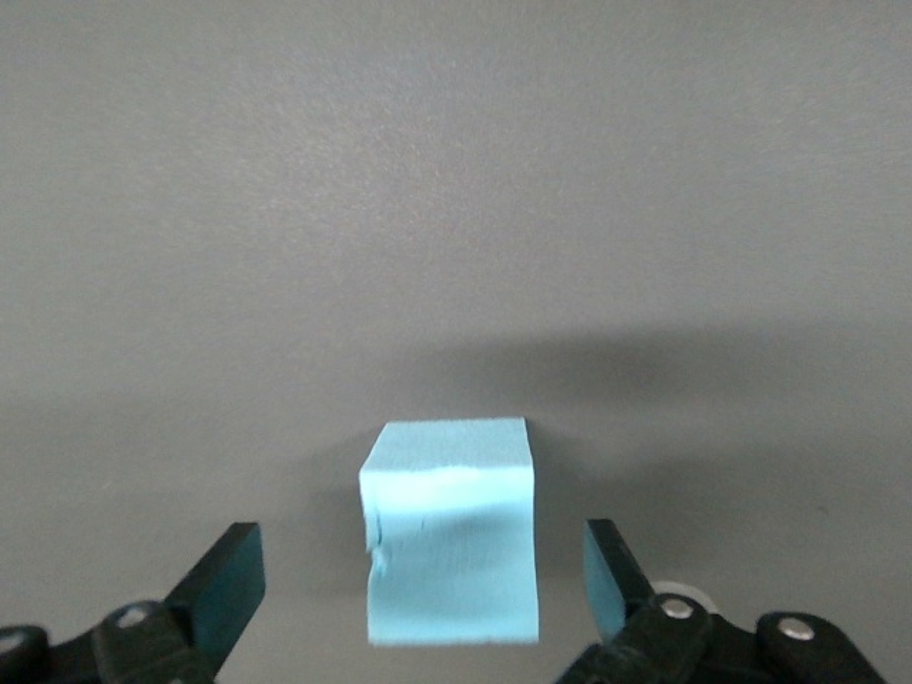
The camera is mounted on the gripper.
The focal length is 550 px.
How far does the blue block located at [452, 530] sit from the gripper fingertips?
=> 11 millimetres
